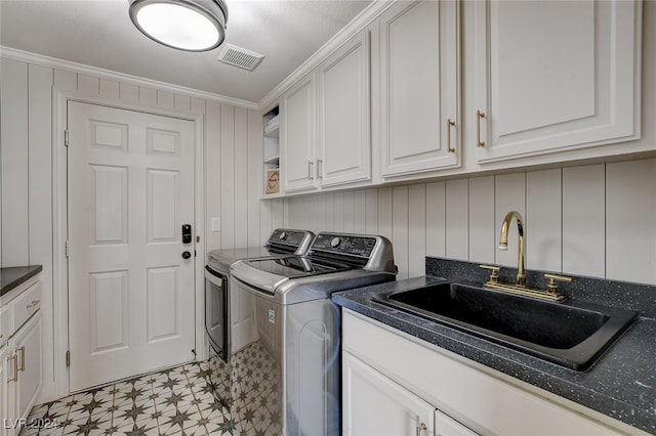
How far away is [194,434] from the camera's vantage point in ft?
5.35

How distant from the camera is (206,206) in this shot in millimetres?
2490

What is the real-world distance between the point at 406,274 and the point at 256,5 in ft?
5.16

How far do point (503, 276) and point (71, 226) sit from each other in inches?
103

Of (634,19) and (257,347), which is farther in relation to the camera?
(257,347)

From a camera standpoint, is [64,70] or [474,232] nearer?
[474,232]

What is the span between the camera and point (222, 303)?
186cm

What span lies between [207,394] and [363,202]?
5.51 ft

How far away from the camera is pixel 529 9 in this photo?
888mm

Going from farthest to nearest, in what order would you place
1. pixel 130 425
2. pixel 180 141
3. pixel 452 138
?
pixel 180 141 > pixel 130 425 > pixel 452 138

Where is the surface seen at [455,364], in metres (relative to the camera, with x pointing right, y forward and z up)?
(0.34, 0.79, -0.39)

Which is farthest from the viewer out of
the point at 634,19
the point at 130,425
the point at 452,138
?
the point at 130,425

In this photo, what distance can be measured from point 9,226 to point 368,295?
88.4 inches

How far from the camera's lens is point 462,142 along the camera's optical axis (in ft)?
3.55

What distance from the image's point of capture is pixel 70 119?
79.9 inches

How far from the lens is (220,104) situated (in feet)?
8.39

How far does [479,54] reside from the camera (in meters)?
1.01

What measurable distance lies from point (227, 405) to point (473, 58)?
2248 millimetres

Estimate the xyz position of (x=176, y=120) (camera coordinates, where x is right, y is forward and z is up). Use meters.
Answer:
(-1.23, 2.40, 0.79)

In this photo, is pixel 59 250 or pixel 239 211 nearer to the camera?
pixel 59 250

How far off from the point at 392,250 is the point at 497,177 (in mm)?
603

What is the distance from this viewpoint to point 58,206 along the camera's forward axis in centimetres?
198

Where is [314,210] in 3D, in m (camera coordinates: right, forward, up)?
(-0.11, 2.38, 0.06)
